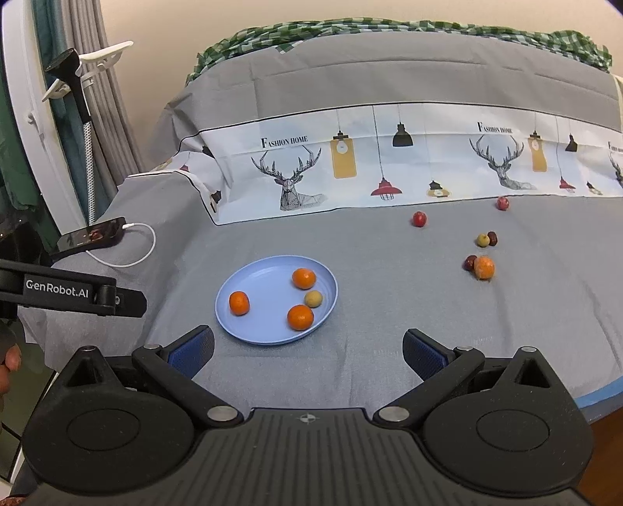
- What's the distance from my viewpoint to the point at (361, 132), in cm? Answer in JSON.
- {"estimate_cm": 70.8}
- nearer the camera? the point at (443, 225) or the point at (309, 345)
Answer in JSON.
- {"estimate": "point at (309, 345)"}
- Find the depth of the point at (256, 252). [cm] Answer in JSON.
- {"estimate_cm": 59.8}
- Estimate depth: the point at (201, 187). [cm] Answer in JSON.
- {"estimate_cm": 66.1}
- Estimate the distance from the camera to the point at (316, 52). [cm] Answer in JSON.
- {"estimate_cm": 63.8}
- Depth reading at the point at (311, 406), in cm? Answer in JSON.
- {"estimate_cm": 32.0}
